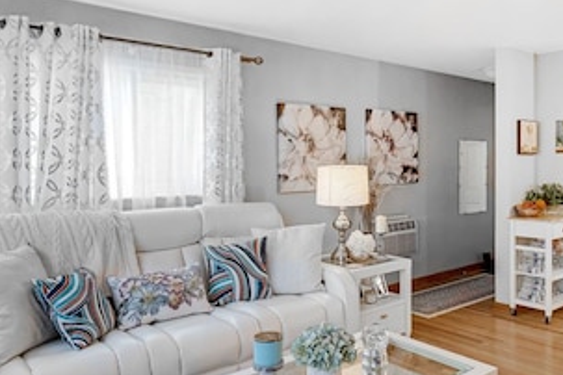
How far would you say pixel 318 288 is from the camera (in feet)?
11.5

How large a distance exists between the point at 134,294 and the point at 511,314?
10.8 ft

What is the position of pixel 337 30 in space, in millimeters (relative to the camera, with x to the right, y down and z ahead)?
(463, -1229, 4185)

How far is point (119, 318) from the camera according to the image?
291cm

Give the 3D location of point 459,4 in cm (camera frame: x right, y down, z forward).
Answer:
(120, -121, 343)

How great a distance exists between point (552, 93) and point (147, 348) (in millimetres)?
4190

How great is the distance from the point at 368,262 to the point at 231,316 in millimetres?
1278

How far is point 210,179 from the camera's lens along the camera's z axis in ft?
13.4

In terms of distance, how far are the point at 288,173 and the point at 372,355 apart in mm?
2658

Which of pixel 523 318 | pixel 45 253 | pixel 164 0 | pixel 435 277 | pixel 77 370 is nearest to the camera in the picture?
pixel 77 370

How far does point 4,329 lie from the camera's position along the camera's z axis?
2.50 meters

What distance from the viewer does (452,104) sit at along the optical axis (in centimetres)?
599

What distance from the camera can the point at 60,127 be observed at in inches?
138

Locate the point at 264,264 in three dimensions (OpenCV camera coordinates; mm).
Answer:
(-90, 512, 3494)

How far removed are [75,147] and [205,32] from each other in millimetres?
1339

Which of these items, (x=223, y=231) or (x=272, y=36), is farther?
(x=272, y=36)

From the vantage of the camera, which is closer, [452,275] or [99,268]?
[99,268]

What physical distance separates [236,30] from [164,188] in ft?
4.50

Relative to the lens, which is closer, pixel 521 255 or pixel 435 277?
pixel 521 255

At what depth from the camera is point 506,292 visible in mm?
4709

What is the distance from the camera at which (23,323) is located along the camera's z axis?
2569 millimetres

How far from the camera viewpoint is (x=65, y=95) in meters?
3.51

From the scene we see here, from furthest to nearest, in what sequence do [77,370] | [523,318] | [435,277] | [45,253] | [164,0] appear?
[435,277]
[523,318]
[164,0]
[45,253]
[77,370]
